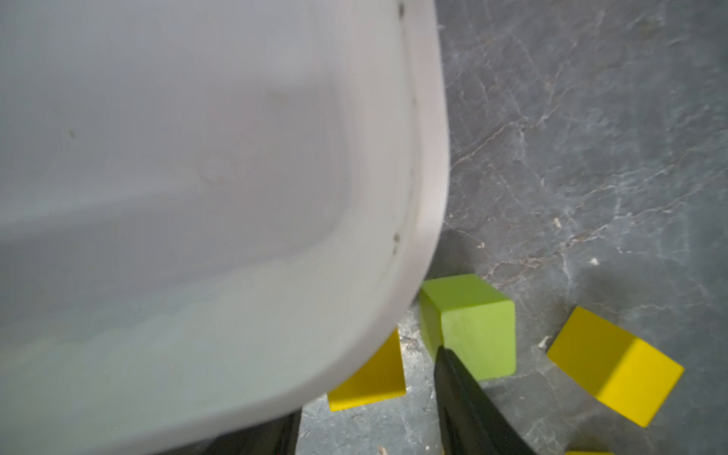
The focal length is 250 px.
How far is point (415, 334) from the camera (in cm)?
12.6
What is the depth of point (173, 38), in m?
0.098
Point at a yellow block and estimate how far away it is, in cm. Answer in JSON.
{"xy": [615, 365], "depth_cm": 10.7}
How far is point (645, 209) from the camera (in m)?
0.130
